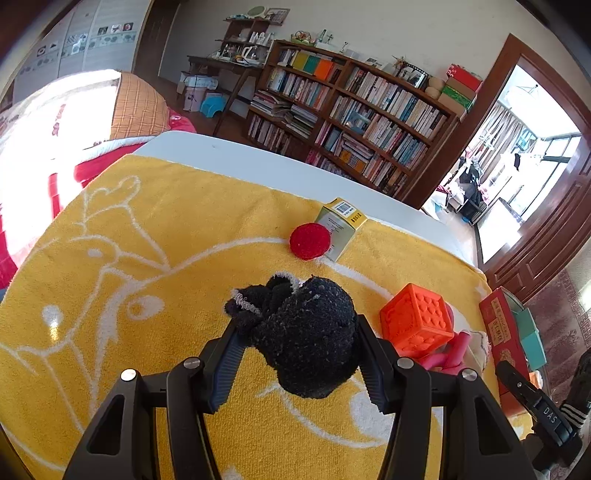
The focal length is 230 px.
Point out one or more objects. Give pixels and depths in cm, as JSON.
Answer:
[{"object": "yellow towel", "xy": [148, 229], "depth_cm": 19.3}, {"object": "red pom-pom", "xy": [309, 241], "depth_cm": 22.9}, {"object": "orange textured cube", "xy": [416, 323], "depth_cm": 17.6}, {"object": "small yellow medicine box", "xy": [342, 227], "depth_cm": 23.5}, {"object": "black fuzzy sock ball", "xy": [307, 332], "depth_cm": 9.2}]

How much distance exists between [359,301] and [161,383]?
206 mm

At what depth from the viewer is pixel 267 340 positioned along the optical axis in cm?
9.7

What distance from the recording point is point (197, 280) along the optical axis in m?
0.18

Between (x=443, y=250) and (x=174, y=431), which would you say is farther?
(x=443, y=250)

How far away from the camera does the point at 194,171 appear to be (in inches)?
11.32

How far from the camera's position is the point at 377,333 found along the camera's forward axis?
212mm

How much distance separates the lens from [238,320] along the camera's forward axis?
0.352 ft

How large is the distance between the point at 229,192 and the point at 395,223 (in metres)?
0.31

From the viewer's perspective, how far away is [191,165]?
0.988 feet

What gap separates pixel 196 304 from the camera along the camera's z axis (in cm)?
16.6

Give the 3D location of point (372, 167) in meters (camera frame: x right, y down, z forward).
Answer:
(0.516, -0.657, 1.455)

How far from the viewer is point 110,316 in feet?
0.41

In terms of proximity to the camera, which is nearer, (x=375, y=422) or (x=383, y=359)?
(x=383, y=359)

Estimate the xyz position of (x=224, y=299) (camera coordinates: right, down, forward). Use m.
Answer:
(-0.061, 0.032, 0.179)

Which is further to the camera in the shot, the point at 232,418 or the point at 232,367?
the point at 232,418

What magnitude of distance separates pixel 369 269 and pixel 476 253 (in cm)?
372.2

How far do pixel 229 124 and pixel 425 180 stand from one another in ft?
6.80
